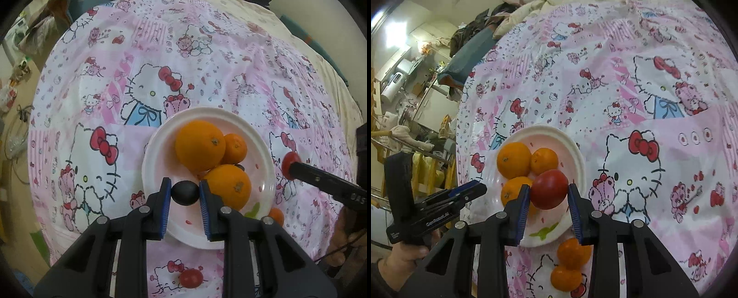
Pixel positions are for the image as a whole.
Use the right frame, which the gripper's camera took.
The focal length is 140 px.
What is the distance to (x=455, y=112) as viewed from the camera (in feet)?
6.749

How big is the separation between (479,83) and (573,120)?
0.364 m

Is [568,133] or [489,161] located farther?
[489,161]

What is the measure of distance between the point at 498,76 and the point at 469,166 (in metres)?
0.292

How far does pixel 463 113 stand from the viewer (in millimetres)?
397

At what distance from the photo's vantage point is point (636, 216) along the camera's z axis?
0.127 meters

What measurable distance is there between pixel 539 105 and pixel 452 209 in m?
0.230

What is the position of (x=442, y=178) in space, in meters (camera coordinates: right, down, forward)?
(-1.332, 0.330, 1.391)

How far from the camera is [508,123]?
11.94 inches

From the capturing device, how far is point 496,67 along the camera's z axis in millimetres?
390

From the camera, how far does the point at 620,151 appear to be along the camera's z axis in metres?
0.163

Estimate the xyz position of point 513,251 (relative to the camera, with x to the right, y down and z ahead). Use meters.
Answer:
(-0.064, 0.174, 0.201)

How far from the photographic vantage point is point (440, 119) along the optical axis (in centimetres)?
180.6

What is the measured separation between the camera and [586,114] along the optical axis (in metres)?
0.210

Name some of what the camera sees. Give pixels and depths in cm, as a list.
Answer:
- red tomato (549,190): 11.3 cm

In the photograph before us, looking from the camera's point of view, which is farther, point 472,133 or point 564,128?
point 472,133

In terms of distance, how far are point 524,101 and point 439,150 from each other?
7.086 feet

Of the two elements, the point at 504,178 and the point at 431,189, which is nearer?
the point at 504,178
